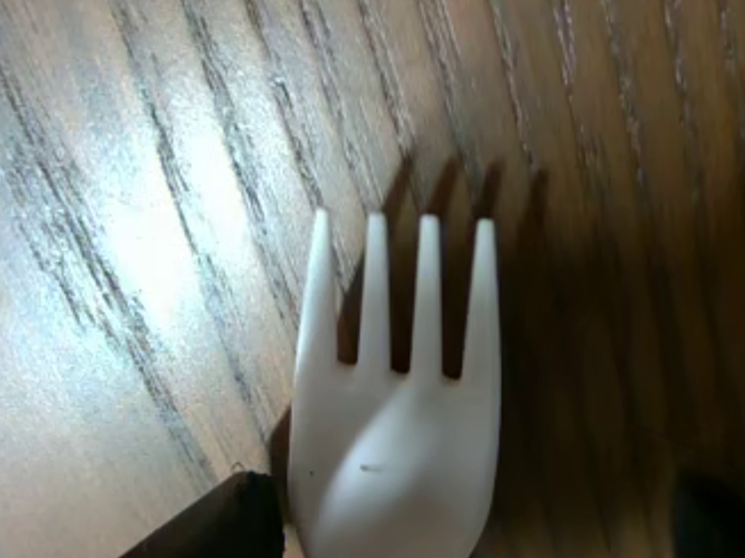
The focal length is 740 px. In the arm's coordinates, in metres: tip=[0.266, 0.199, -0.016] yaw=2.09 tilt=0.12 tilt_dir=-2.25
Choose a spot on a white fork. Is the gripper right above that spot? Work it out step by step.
White fork: pixel (397, 431)
Where the gripper would land: (463, 514)
Gap right in the image ≈ -0.008 m
Gap up in the image ≈ 0.016 m
Image right, in the arm's axes = (cos(yaw), sin(yaw)) = (cos(2.09), sin(2.09)) = (-0.496, 0.868)
Image up, in the arm's axes = (-sin(yaw), cos(yaw)) = (-0.868, -0.496)
Move = gap right × image right + gap up × image up = -0.008 × (-0.496, 0.868) + 0.016 × (-0.868, -0.496) = (-0.010, -0.015) m
New position = tip + move = (0.266, 0.199) + (-0.010, -0.015) = (0.256, 0.184) m
Distance to move = √((-0.010)² + (-0.015)²) = 0.018 m
Lined up (within 0.02 m)? 0.018 < 0.02, so yes
